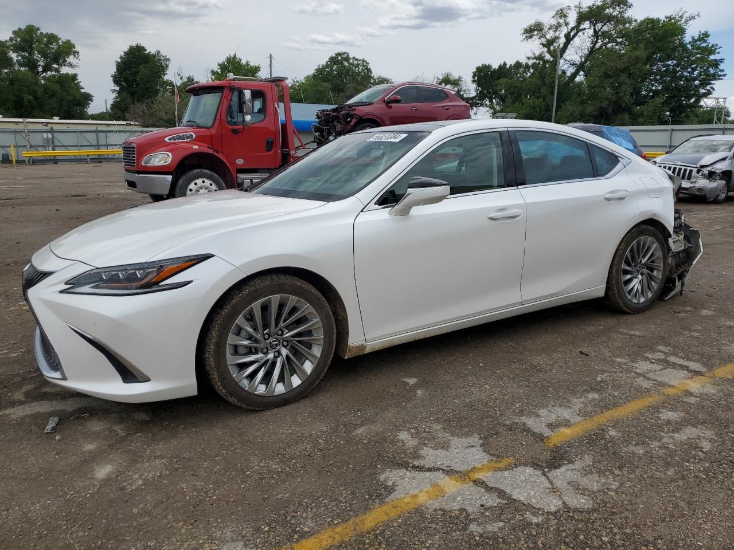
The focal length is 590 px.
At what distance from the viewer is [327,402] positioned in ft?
11.0

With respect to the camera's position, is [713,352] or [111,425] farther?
[713,352]

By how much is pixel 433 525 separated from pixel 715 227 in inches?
370

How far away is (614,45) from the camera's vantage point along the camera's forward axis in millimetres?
56531

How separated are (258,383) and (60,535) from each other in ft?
3.80

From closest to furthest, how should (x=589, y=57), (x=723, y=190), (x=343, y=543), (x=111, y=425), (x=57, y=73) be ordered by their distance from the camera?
(x=343, y=543)
(x=111, y=425)
(x=723, y=190)
(x=589, y=57)
(x=57, y=73)

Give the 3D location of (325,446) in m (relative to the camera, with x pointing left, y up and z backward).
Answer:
(0.20, -0.83, -2.89)

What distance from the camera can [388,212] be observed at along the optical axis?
351 cm

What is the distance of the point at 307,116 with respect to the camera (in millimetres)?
40688

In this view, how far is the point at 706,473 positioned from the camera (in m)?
2.62

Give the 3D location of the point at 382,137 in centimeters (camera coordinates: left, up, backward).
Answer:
(-11, 98, -419)

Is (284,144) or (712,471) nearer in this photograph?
(712,471)

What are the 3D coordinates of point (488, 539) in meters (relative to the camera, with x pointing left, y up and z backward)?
(-0.45, -0.99, -2.21)

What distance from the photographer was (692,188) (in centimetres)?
1284

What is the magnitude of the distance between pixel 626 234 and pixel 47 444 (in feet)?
13.7

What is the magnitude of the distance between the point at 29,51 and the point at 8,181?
64969mm

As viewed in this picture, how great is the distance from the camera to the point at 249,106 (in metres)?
10.3

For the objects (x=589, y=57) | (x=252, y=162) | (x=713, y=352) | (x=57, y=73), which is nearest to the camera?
(x=713, y=352)

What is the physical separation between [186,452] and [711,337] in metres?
3.76

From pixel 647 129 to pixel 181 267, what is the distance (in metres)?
35.2

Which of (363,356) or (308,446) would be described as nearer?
(308,446)

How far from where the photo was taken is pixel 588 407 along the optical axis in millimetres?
3256

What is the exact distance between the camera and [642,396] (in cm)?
339
